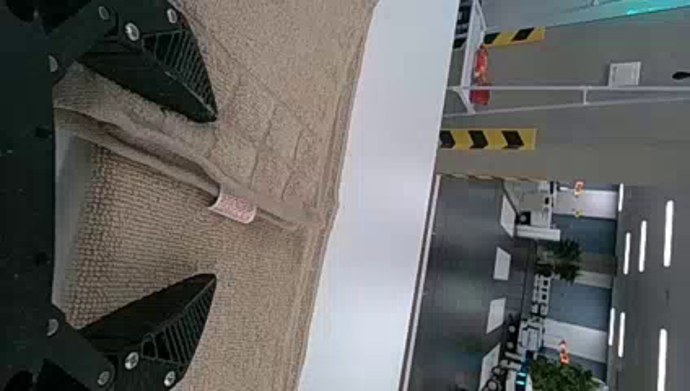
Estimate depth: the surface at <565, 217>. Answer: 1145.8 cm or so.
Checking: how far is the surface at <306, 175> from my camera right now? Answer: Depth: 26.6 cm.
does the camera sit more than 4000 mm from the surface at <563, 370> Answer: yes
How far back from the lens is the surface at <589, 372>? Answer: 803.8 cm from the camera.
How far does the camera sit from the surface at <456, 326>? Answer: The camera is 414.9 cm from the surface at <456, 326>.
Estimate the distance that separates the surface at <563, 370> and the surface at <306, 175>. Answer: Around 943.0 cm, point to point.
